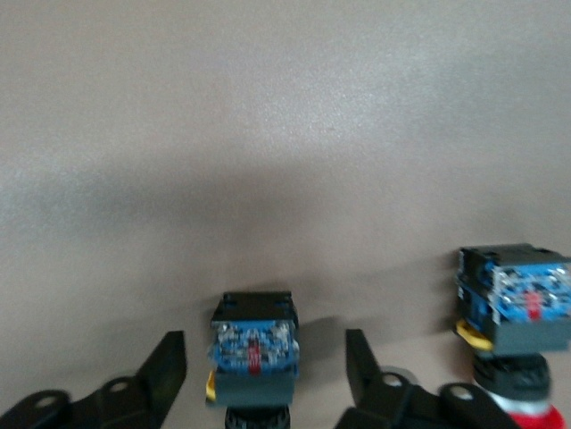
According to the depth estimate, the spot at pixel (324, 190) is fifteen centimetres from the camera.
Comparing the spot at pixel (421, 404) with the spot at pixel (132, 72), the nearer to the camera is the spot at pixel (421, 404).
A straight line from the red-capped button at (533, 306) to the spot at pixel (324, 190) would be nine centimetres long.
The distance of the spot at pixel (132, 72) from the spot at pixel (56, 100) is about three centimetres.
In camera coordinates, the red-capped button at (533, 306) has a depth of thirteen centimetres.
